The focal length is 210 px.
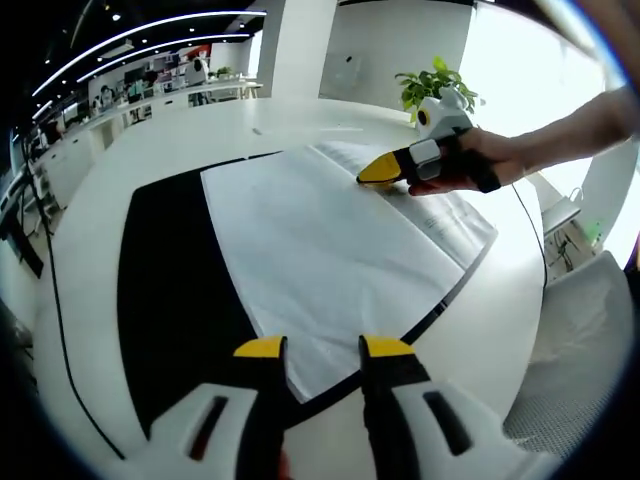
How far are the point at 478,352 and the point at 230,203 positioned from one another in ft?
0.938

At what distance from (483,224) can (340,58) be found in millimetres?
3575

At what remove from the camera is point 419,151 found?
20.0 cm

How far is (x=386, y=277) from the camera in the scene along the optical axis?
16.8cm

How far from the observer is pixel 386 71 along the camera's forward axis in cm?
210.0

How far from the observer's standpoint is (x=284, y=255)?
0.172 m

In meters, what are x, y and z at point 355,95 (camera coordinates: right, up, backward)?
(0.500, 2.206, -2.652)

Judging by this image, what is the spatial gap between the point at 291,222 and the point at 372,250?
3.17 inches

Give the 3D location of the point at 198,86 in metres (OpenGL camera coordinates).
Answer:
(-1.666, 2.056, -1.890)

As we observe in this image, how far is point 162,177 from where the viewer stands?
23.9 centimetres

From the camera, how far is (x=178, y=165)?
0.878 feet

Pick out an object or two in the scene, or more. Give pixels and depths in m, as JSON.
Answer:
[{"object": "blank page", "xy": [320, 250], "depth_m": 0.181}]

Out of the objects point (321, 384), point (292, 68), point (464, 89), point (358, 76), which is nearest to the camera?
point (321, 384)

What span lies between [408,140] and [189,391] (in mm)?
713

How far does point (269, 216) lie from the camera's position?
0.668ft

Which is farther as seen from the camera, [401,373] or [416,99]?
[416,99]

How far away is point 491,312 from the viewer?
0.157 meters

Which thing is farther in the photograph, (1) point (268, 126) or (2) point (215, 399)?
(1) point (268, 126)
